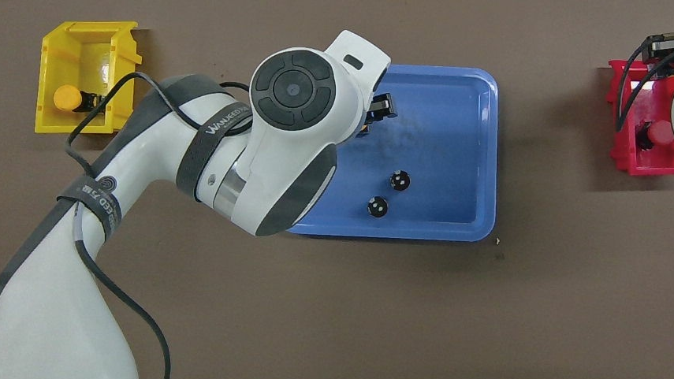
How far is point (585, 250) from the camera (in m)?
0.839
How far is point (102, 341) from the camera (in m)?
0.362
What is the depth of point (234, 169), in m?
0.466
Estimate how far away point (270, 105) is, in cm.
43.6
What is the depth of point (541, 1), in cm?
88.2
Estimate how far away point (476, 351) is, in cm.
81.6
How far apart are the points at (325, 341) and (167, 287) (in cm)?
25.5
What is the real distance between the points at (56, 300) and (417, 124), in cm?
56.5
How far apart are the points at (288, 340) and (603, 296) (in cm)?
48.2
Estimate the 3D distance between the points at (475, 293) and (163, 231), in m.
0.493
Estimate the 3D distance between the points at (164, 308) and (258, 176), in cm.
48.9
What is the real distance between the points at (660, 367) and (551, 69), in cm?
48.1
